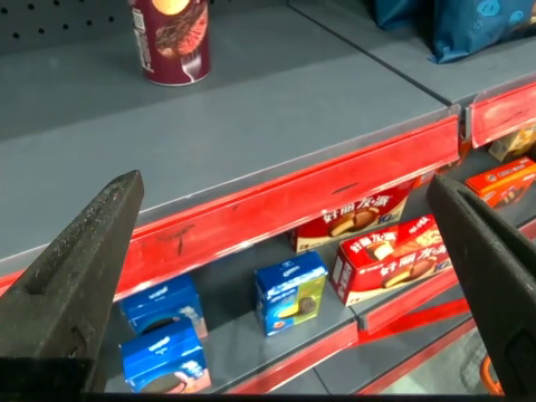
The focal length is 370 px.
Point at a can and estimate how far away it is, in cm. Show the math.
Position in the image: (170, 38)
Edge pixels: (137, 43), (207, 41)
Size in pixels = √((207 − 137)² + (43 − 41)²) = 70 px
Physical size ≈ 5.6 cm
Depth = focal length × physical size / size in pixels = 370 × 5.6 / 70 = 29.6 cm
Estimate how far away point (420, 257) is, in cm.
57.9
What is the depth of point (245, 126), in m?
0.280
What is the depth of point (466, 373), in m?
0.949
